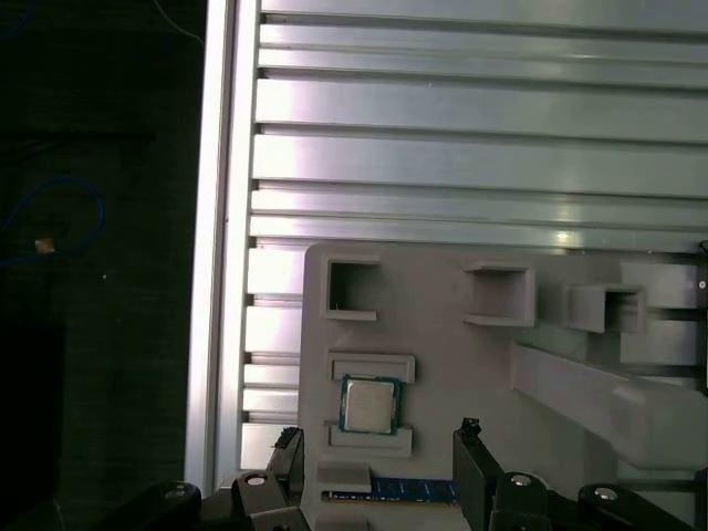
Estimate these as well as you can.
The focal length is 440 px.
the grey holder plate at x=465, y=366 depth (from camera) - 29.6 centimetres.
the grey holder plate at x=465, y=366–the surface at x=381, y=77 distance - 21.0 centimetres.
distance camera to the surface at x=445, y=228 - 30.6 centimetres.
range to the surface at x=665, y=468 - 15.7 centimetres.
